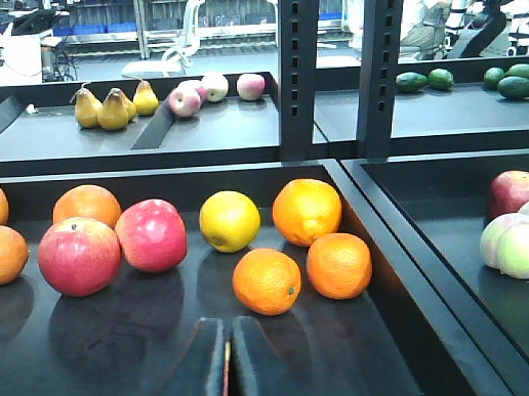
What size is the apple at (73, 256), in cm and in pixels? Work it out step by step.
Physical size ≈ 9.2 cm
Edge pixels: (38, 256), (120, 256)
Size in the image = 120 − 38 = 82 px
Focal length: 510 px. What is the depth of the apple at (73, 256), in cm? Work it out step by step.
Depth = focal length × physical size / size in the image = 510 × 9.2 / 82 = 57.2 cm
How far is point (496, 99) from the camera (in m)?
1.336
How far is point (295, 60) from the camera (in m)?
0.764
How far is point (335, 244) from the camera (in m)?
0.567
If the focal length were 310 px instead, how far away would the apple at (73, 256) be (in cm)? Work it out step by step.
Depth = focal length × physical size / size in the image = 310 × 9.2 / 82 = 34.8 cm
